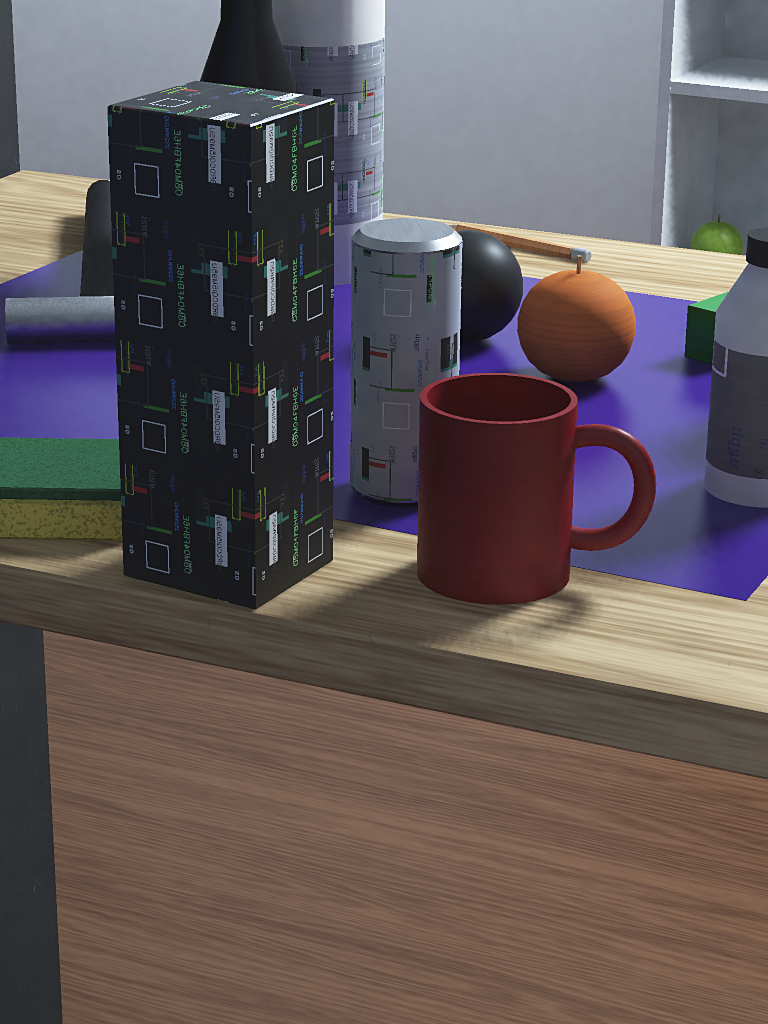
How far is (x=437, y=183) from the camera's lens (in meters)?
4.211

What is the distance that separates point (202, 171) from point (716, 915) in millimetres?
1553

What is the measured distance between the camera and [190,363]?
0.963 metres

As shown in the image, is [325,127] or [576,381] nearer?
[325,127]

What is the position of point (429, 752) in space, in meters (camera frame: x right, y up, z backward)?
(0.053, -0.283, -2.641)

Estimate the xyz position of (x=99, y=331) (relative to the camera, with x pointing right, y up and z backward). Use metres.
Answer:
(-0.169, 0.107, -1.337)

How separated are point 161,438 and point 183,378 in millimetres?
32

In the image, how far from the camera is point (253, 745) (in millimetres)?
2652

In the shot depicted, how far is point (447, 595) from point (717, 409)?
0.633 feet

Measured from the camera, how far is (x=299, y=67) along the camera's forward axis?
141.4cm

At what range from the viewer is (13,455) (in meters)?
1.090

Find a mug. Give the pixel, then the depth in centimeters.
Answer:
[510, 487], 97.6 centimeters

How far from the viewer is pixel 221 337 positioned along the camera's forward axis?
3.119ft

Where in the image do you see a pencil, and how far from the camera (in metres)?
[531,243], 1.548 metres

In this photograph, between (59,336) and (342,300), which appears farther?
(342,300)

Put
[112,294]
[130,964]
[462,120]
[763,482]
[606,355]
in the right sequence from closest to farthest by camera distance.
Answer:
[763,482]
[606,355]
[112,294]
[130,964]
[462,120]

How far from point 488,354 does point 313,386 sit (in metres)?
0.355

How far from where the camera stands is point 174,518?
0.996 m

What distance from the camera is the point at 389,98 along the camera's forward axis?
13.524ft
